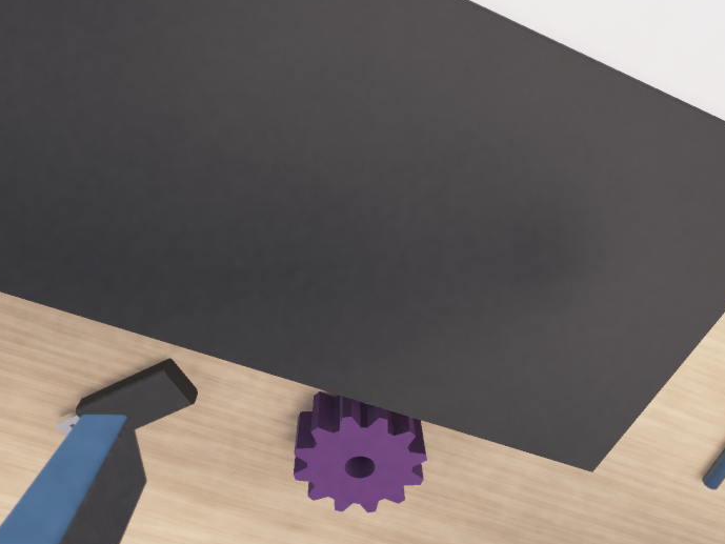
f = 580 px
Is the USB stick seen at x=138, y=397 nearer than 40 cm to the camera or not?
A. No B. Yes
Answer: B
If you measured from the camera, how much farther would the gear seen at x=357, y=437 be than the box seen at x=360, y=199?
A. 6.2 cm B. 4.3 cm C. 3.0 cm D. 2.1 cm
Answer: A
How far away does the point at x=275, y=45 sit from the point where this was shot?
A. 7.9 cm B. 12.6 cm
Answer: B
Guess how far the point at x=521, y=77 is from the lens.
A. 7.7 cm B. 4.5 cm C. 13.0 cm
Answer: C
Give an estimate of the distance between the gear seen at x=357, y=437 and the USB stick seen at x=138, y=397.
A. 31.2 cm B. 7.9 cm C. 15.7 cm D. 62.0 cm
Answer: B
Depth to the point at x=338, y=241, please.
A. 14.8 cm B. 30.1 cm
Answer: A
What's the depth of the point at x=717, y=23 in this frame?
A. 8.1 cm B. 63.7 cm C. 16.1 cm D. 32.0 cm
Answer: C
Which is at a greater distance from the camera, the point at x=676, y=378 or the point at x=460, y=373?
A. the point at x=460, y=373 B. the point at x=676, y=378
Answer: B
